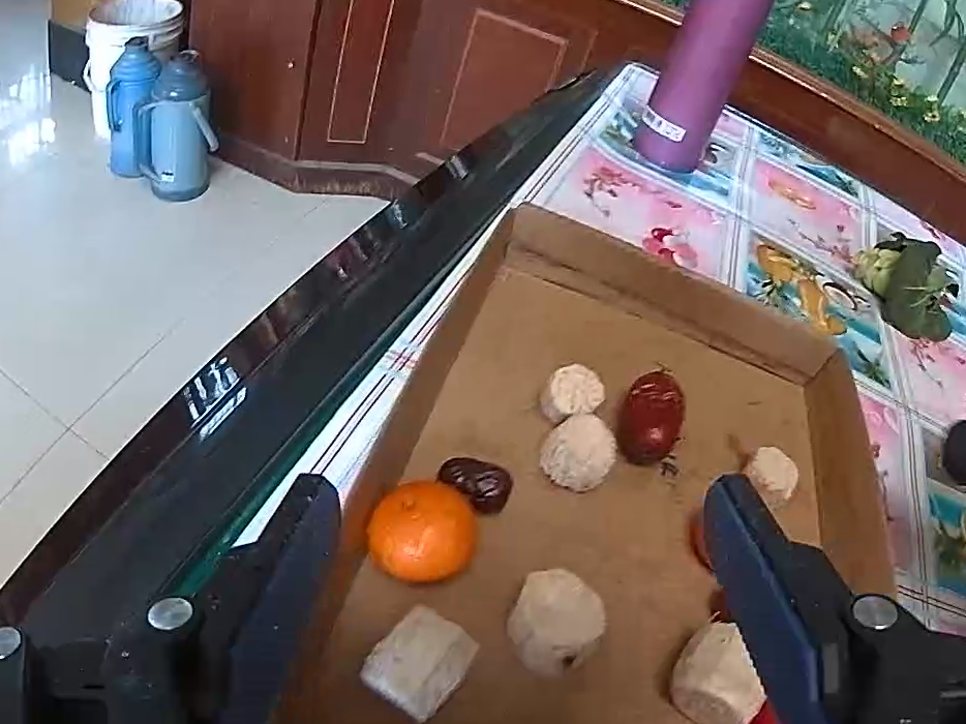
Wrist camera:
is the red date near (650, 415) thinner than 19 mm across
Yes or no?

no

which one closer to camera, the flowered tablecloth near (797, 219) or the pale chunk near (576, 452)?

pale chunk

Compare the shallow cardboard tray near (824, 362) with the red date near (650, 415): which one is closer to the camera?

red date

what depth is the purple flask near (714, 51) at
(in mm) Just the number.

465

The orange near (423, 531) is how far from the camera in mm? Just the number.

190

need distance the shallow cardboard tray near (824, 362) to the flowered tablecloth near (797, 219)
(in mm) Just the number.

251

